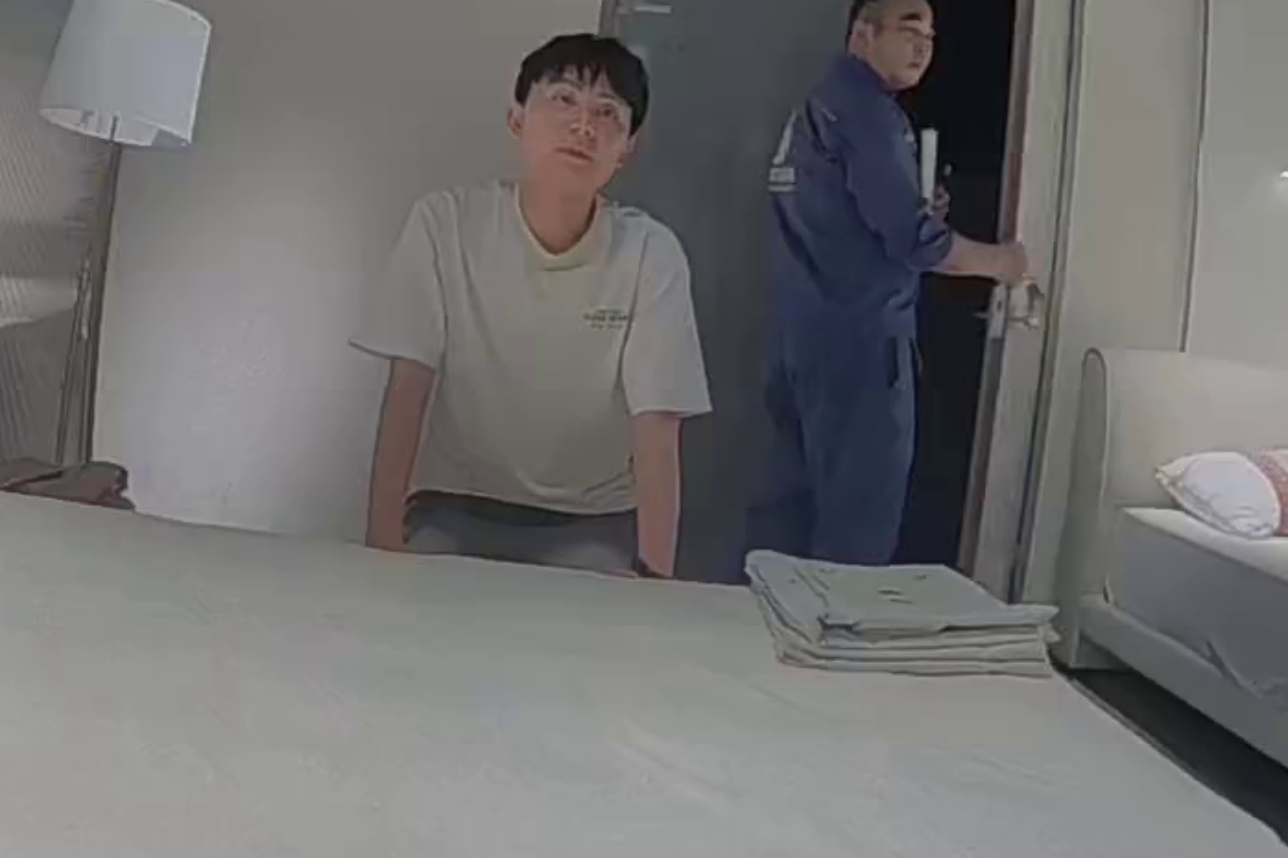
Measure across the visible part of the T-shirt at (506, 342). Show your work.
Physical span ≈ 50.1 cm
Opposite edges: (363, 319), (705, 374)
Apparent span = sqrt((705 - 363)^2 + (374 - 319)^2) = 346 px
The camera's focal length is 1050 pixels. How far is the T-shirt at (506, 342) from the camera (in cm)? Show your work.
Distance from the camera = focal length * physical span / apparent span = 1050 * 50.1 / 346 = 152.0 cm
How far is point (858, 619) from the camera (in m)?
1.04
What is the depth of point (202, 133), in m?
2.67
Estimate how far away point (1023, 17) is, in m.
2.84
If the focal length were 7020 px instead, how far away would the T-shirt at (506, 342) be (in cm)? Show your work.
Distance from the camera = focal length * physical span / apparent span = 7020 * 50.1 / 346 = 1016.5 cm
